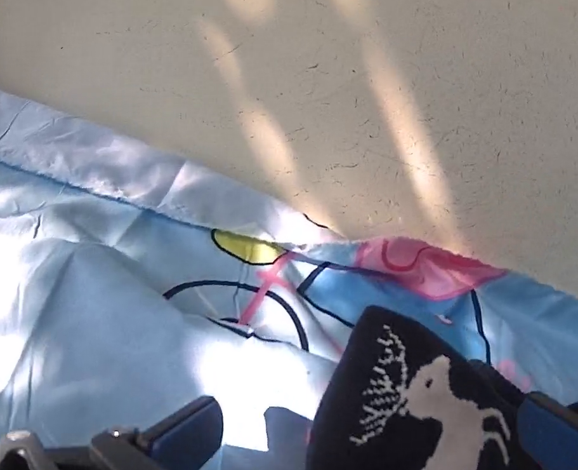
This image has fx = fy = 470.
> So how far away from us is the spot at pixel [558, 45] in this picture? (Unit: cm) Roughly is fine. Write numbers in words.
Twenty-three centimetres.
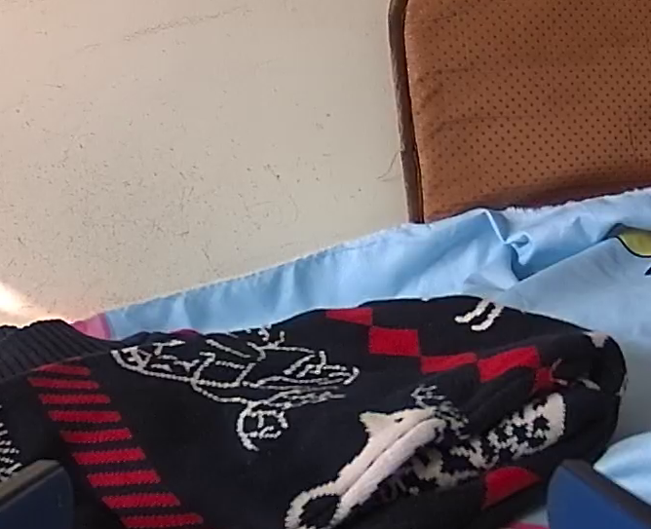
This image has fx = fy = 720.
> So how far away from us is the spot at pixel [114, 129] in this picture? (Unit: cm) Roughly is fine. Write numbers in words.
Forty-nine centimetres.
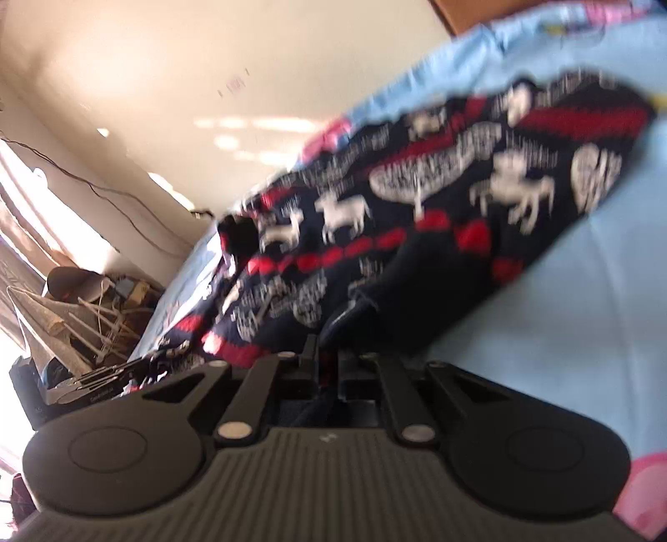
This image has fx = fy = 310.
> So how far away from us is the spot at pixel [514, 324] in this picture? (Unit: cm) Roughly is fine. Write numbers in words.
Fourteen centimetres.
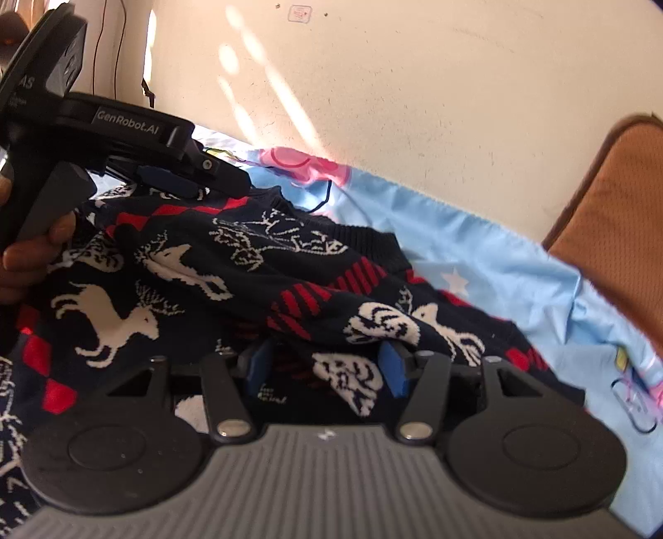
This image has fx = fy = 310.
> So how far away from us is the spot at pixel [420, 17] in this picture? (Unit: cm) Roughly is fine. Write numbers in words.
Twenty-two centimetres.
